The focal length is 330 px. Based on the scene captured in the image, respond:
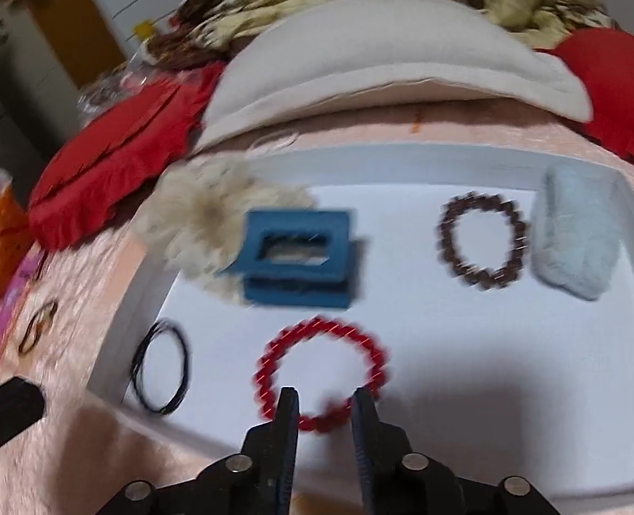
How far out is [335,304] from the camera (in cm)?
18.1

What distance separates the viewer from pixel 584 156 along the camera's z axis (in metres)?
0.214

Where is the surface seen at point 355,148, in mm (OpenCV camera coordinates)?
(27, -80, 233)

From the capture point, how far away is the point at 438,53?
240 mm

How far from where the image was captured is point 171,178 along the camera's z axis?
22.5 centimetres

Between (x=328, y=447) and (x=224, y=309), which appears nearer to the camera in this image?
(x=328, y=447)

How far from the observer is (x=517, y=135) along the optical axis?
0.251 metres

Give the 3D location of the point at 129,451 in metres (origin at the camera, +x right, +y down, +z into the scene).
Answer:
(-0.120, 0.116, 0.159)

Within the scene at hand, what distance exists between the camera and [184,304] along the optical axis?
0.222 metres

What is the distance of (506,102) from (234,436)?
367 mm

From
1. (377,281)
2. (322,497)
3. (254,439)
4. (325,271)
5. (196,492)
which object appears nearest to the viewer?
(196,492)

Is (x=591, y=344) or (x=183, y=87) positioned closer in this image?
(x=591, y=344)

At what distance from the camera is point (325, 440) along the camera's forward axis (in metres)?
0.137

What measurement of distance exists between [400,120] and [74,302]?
374mm

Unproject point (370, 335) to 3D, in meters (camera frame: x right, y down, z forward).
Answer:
(0.027, 0.040, 0.167)

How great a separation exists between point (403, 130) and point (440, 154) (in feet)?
0.295

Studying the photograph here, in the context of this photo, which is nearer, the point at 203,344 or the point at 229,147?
the point at 203,344

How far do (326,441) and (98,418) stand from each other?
0.169 m

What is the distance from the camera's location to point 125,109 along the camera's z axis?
0.368m

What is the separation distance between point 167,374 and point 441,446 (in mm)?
164

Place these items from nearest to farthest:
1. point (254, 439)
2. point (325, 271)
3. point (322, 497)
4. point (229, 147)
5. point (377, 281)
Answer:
1. point (254, 439)
2. point (322, 497)
3. point (325, 271)
4. point (377, 281)
5. point (229, 147)

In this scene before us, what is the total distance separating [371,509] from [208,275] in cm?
16.4

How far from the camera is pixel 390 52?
25.3cm
